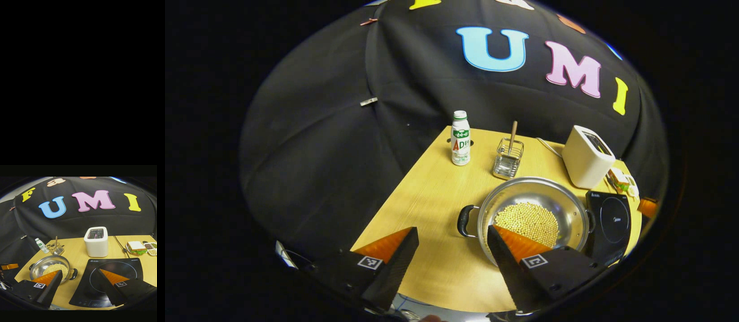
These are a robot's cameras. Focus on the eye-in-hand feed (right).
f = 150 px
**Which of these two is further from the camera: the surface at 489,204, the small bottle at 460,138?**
Seen from the camera, of the surface at 489,204 and the small bottle at 460,138 the further one is the small bottle at 460,138.

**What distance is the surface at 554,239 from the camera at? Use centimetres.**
In this image, the depth of the surface at 554,239 is roughly 24.5 centimetres.

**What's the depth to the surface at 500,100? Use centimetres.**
The estimated depth of the surface at 500,100 from the camera is 63.2 centimetres.

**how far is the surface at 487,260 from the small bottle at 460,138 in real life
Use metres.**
The surface at 487,260 lies at a distance from the small bottle at 460,138 of about 0.368 metres.

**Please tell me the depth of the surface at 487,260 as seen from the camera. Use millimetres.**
The estimated depth of the surface at 487,260 from the camera is 239 millimetres.

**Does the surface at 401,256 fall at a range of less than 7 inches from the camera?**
Yep

